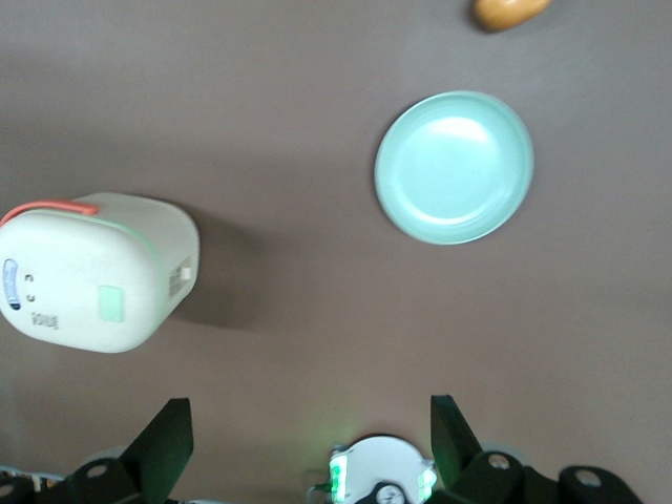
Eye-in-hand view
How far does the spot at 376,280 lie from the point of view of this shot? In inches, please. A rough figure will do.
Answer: Roughly 24 in
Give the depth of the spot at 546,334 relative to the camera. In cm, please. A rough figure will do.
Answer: Roughly 62 cm
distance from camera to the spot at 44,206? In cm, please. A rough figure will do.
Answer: Roughly 46 cm
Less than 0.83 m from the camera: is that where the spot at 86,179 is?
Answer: Yes
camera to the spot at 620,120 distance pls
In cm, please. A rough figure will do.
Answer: Roughly 52 cm
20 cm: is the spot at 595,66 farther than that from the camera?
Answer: Yes
